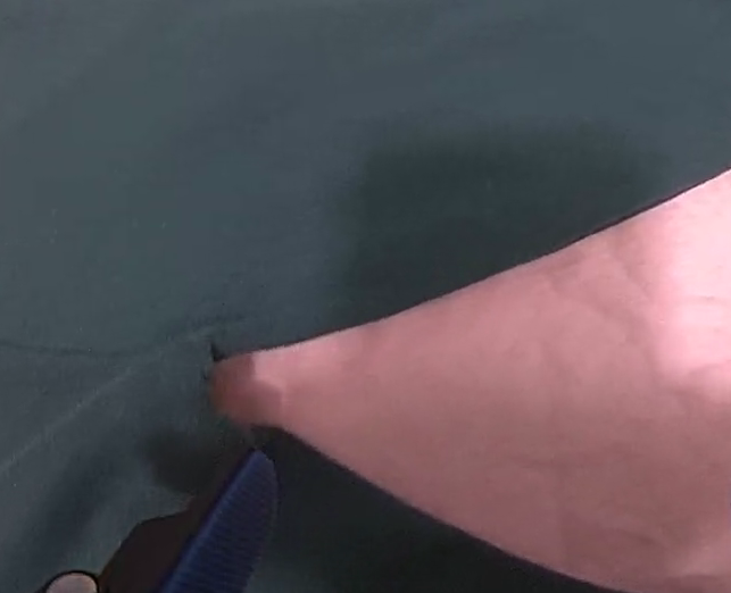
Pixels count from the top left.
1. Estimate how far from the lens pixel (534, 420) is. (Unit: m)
0.197 m
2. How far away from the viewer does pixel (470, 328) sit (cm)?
20.7 cm
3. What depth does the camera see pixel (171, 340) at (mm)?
194 mm
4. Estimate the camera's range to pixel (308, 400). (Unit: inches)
7.8 in
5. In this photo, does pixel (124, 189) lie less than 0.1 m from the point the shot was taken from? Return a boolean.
False
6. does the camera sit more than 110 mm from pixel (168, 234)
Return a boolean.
True
